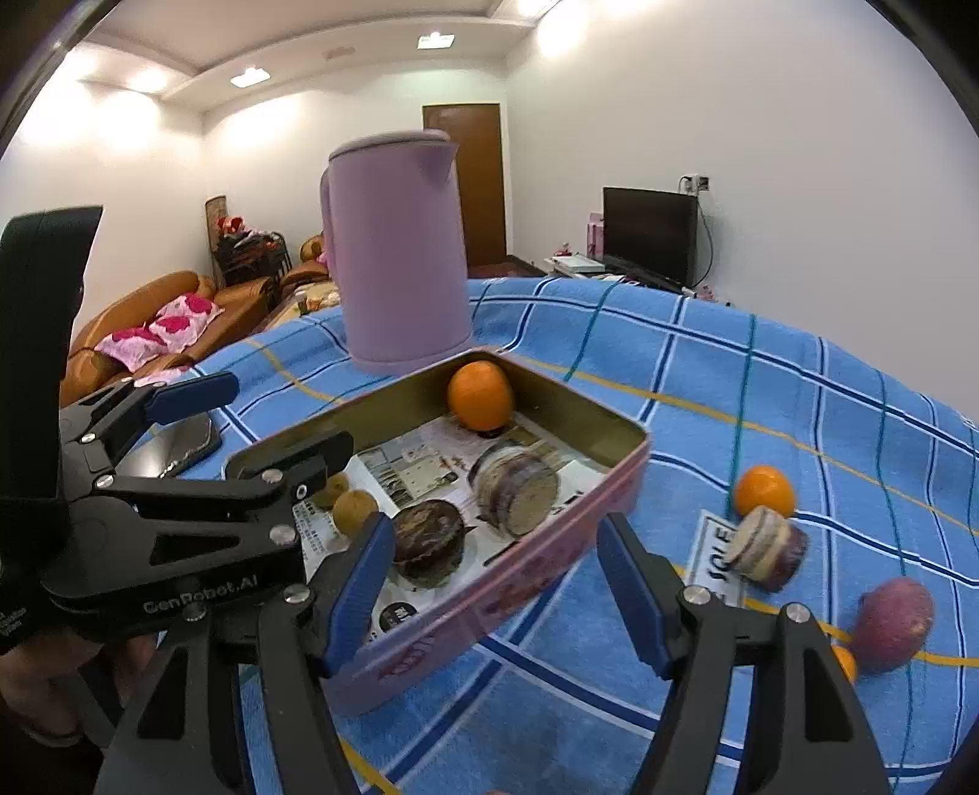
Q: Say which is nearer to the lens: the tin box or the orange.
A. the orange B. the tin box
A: B
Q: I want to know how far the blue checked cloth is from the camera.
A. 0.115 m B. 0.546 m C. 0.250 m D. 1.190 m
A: C
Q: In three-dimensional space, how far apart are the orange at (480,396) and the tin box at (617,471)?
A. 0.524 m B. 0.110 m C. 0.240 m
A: B
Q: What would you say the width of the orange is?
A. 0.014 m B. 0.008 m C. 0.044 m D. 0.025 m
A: C
